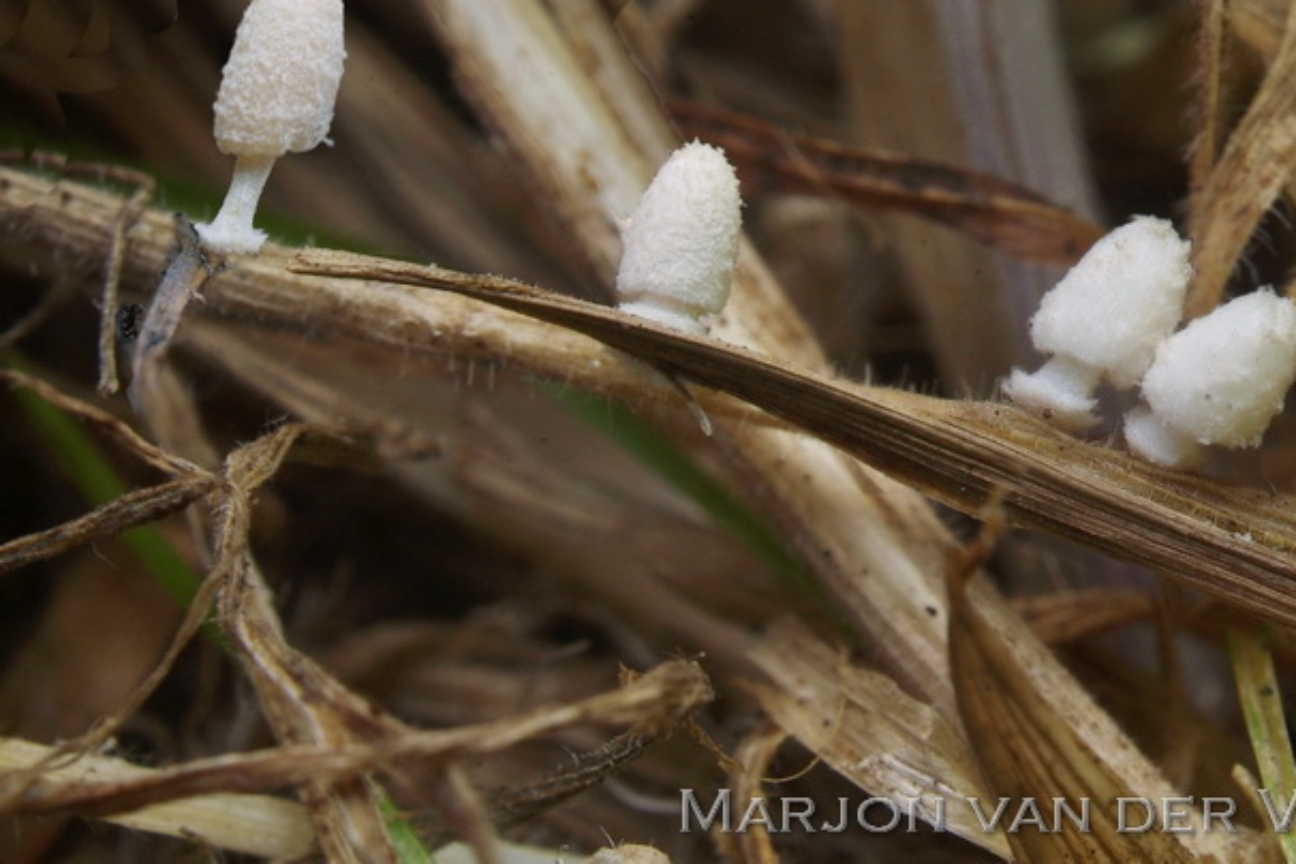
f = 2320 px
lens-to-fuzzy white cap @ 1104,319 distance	7 centimeters
